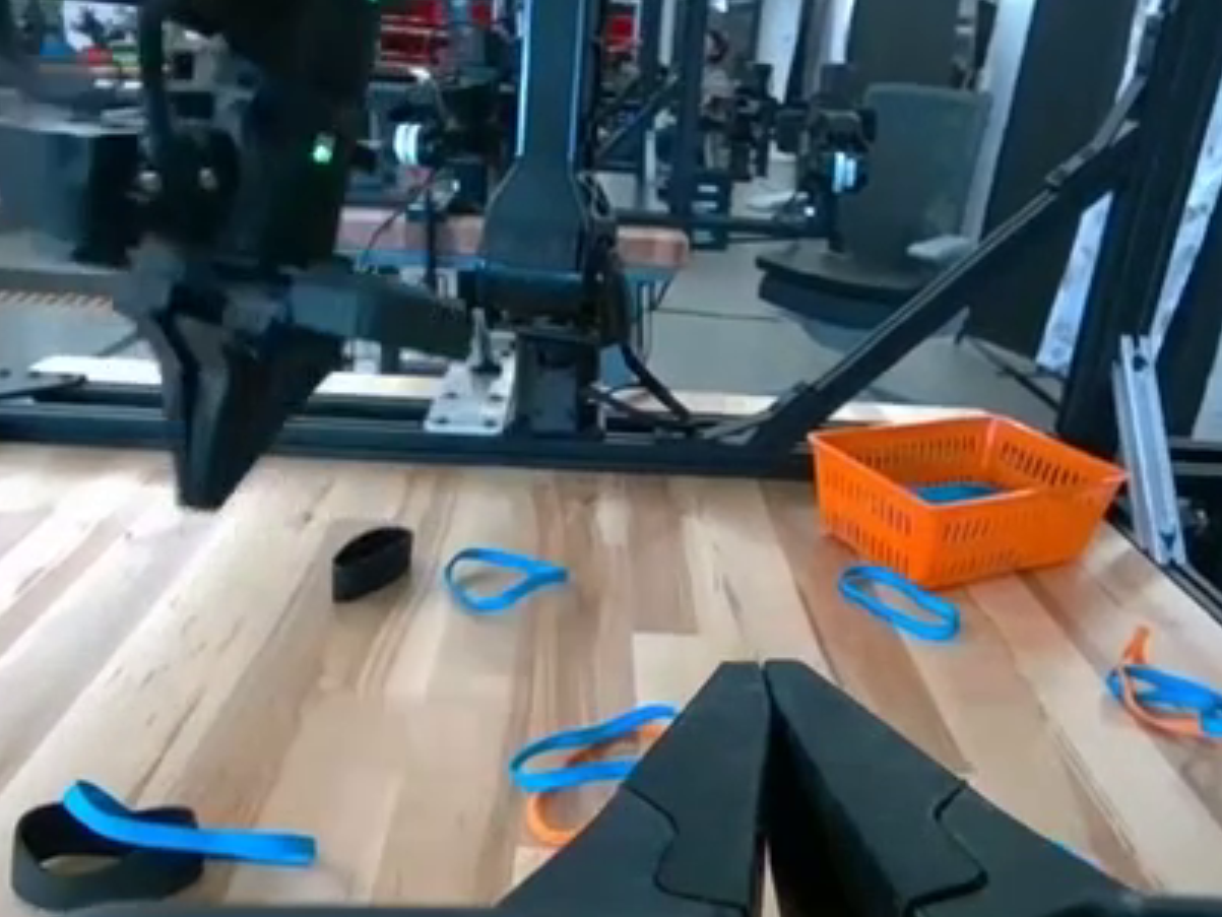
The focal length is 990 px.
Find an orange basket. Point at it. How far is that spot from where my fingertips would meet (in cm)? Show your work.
Where the fingertips would meet: at (771, 710), depth ≈ 11.0 cm
Orange basket: at (949, 543), depth ≈ 51.1 cm
Forward = object depth - fingertip depth = 51.1 - 11.0 = 40.1 cm
Right of the fingertips ≈ 12.9 cm
Down from the fingertips ≈ -1.6 cm
Distance = √(forward² + right² + down²) = √(40.1² + 12.9² + (-1.6)²) = 42.2 cm
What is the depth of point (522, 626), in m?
0.466
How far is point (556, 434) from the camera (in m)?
0.649
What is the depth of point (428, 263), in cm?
159.3
